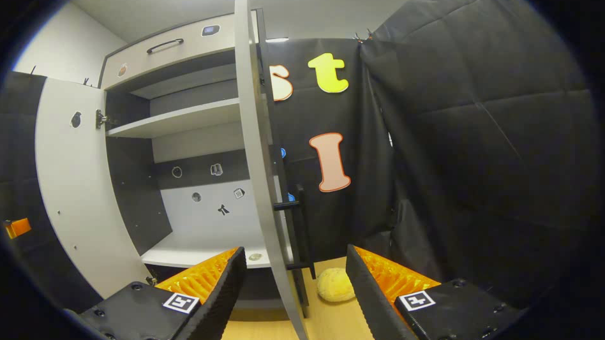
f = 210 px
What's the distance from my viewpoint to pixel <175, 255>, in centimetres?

49.0 centimetres

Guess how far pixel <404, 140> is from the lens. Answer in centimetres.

84.0 centimetres

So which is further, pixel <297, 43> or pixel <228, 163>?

pixel <297, 43>

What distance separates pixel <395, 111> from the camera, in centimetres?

85.2 centimetres

